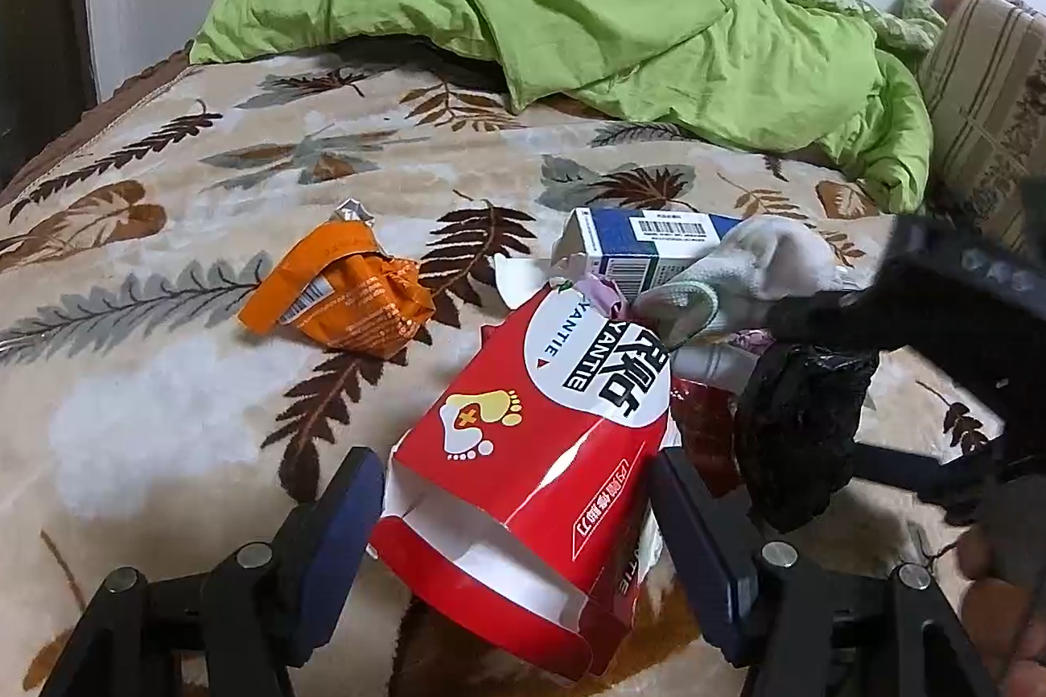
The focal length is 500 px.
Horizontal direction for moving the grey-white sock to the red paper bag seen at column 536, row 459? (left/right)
left
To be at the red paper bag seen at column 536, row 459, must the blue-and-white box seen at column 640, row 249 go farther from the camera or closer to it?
closer
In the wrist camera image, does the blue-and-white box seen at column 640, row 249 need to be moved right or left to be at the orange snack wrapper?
left
